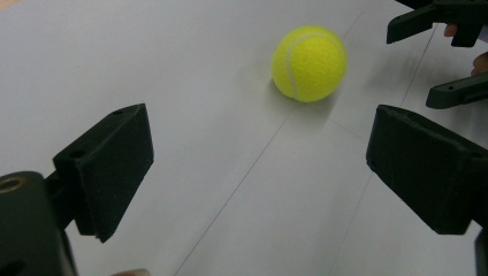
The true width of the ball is six centimetres.
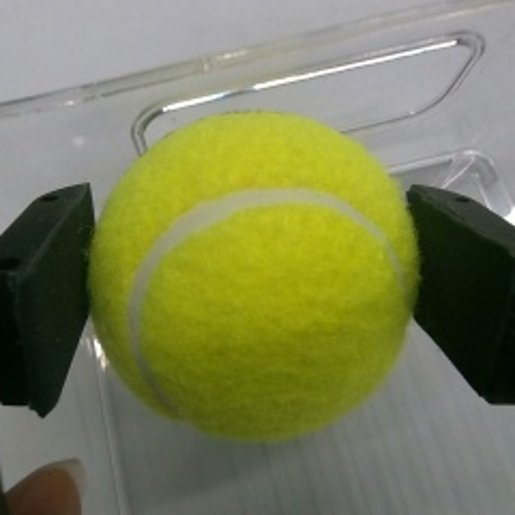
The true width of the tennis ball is seven centimetres.
